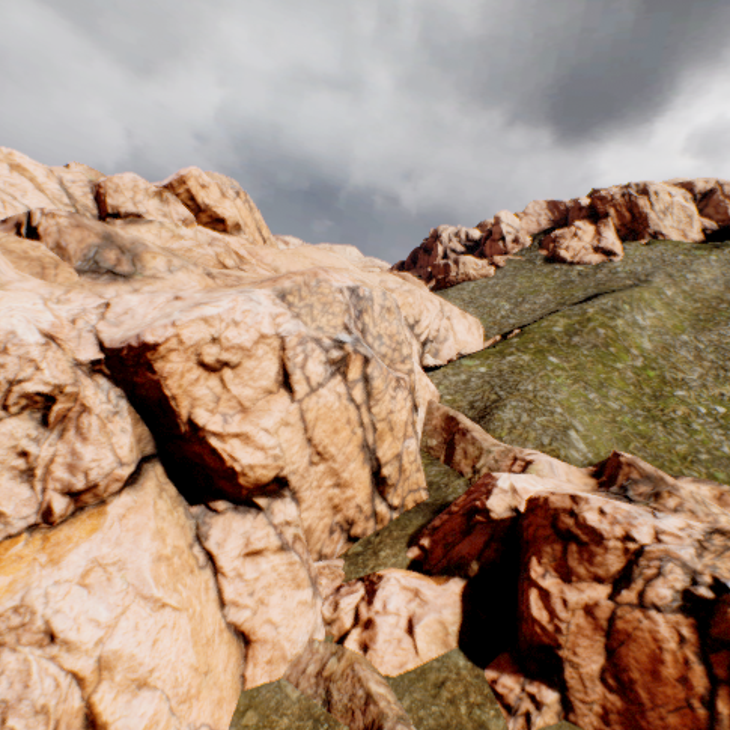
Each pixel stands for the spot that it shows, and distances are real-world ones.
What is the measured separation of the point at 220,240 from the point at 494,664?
34.3 metres

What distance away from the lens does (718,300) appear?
6385 cm

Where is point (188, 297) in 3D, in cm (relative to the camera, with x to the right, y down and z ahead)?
(-968, -365, 2659)

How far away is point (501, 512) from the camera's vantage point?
25.4 metres

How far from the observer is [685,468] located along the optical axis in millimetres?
34919

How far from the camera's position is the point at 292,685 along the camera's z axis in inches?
747

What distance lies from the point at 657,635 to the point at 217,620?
662 inches

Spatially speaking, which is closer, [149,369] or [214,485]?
[149,369]

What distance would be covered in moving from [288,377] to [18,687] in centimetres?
1493

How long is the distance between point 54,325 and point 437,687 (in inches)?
882

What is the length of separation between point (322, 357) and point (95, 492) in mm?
11816

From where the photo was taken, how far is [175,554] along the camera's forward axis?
1978 cm

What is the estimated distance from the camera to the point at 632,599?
58.2 ft

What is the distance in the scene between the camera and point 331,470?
25.6m

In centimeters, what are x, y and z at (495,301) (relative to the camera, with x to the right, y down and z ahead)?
(2085, -989, 7740)

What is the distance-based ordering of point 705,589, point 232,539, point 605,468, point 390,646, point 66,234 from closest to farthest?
point 705,589, point 390,646, point 232,539, point 66,234, point 605,468

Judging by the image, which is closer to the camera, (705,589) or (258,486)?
(705,589)

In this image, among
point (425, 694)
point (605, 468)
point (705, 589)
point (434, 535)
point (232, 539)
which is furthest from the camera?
point (605, 468)

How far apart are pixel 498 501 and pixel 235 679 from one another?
1523 cm

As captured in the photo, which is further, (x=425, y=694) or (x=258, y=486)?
(x=258, y=486)

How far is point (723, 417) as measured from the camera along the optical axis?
41.5 m

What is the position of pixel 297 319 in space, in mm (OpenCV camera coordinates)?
(-3628, -2343, 25799)

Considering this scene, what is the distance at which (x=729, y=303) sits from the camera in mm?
62699
